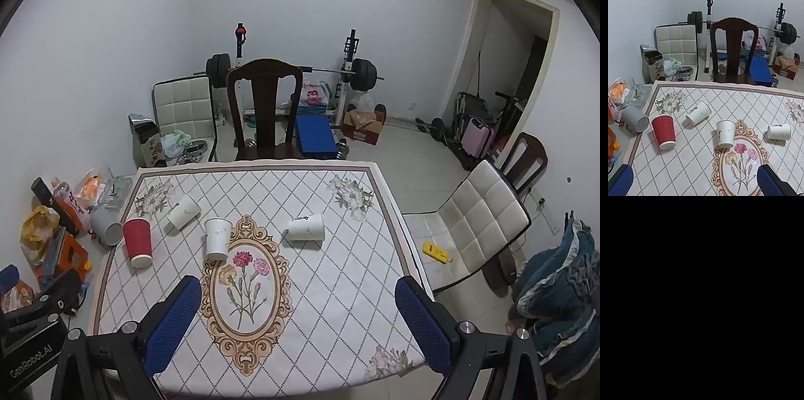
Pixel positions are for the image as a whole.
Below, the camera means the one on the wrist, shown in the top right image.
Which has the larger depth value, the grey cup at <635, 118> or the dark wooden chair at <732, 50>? The dark wooden chair
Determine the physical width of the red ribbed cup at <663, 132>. 0.078 meters
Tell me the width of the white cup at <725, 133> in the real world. 0.060 meters
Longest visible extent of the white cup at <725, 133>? 0.101 meters
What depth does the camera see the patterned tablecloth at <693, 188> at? 0.462 meters
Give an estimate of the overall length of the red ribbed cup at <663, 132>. 0.129 meters
